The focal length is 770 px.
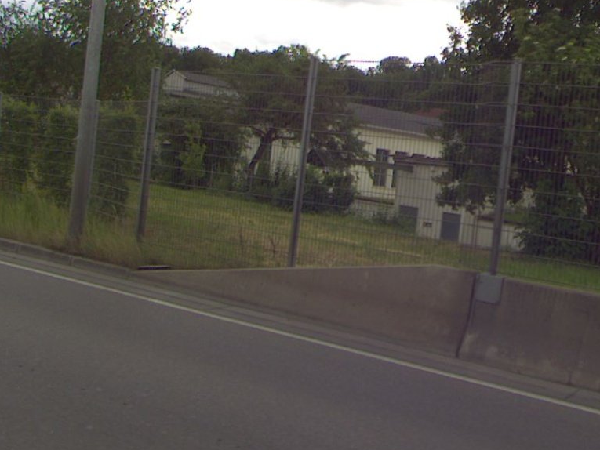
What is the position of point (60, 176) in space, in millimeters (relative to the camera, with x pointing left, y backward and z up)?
(4450, -15217, 887)

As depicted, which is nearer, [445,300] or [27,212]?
[445,300]

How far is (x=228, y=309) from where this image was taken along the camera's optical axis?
8.77 meters

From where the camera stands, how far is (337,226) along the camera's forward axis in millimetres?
18628

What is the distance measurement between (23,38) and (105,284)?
37.0m

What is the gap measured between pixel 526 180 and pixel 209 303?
11.3 meters

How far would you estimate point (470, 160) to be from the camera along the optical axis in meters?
16.9

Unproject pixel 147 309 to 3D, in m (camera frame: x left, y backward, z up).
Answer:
(1.56, -8.35, -0.84)

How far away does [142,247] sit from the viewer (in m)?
10.4

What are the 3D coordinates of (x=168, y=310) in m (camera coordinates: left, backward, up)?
(1.34, -8.34, -0.86)

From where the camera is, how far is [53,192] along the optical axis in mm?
15274

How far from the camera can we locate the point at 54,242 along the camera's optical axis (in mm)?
11094

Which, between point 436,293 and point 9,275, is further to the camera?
point 9,275

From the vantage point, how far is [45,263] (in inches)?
418

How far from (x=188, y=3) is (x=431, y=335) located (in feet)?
141

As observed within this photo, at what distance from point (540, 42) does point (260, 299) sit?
845cm

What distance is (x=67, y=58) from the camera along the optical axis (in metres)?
42.8

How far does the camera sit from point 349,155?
27.3 m

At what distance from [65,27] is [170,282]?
3737 cm

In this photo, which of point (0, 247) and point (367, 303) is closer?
point (367, 303)

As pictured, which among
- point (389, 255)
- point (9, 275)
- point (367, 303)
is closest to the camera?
point (367, 303)

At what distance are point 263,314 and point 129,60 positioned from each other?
36588mm

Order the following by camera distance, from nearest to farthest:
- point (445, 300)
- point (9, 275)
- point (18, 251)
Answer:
point (445, 300)
point (9, 275)
point (18, 251)
